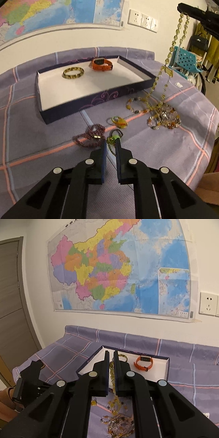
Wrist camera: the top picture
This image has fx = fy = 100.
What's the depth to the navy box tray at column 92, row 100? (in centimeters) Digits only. 18.4
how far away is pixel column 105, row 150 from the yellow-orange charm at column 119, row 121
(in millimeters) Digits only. 79
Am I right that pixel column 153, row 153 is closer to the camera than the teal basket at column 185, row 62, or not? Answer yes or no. Yes
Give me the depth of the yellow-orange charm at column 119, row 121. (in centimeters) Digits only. 16.9
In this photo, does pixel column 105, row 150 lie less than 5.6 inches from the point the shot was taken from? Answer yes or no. Yes
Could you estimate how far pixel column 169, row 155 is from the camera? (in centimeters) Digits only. 13.7
